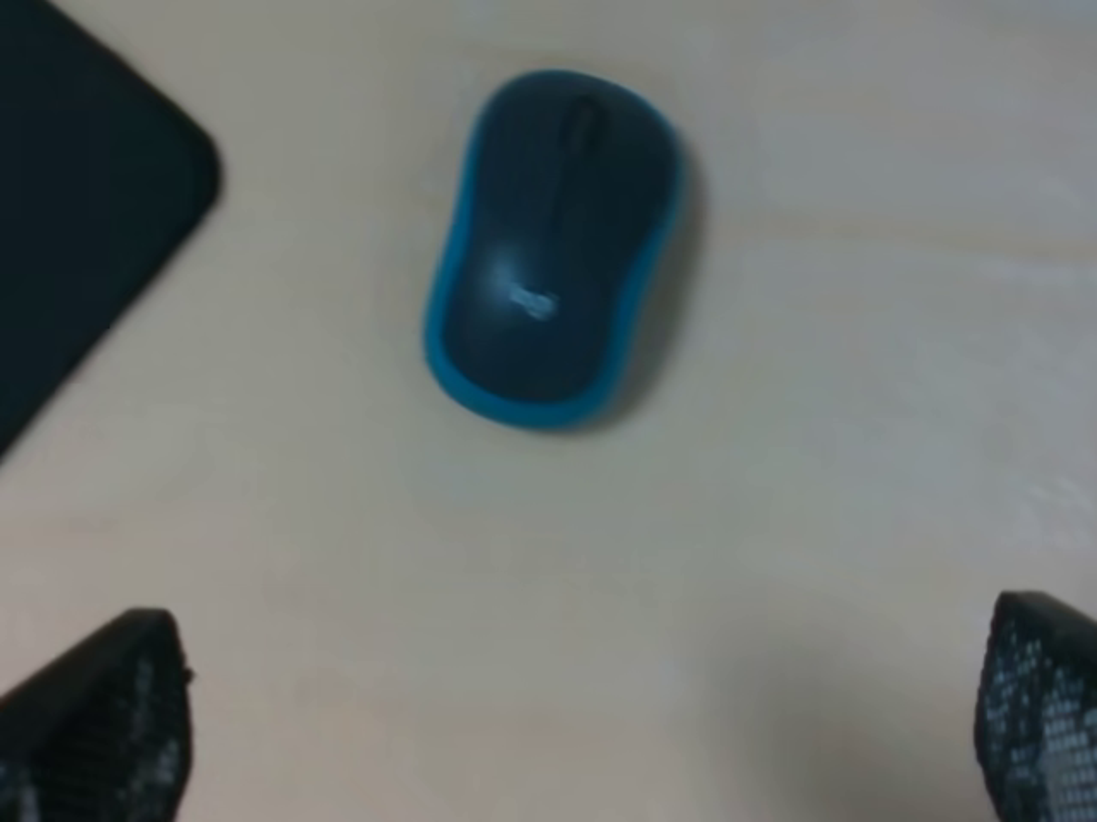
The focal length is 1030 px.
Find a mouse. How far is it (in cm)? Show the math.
Location: (569, 192)
Opposite edges: (510, 423), (598, 79)
Apparent span = √((598 − 510)² + (423 − 79)²) = 355 px
Real span ≈ 9.6 cm
Depth = focal length × real span ÷ apparent span = 1030 × 9.6 ÷ 355 = 27.9 cm
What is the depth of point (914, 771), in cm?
30.0
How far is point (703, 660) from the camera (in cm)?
30.0
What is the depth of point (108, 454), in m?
0.299
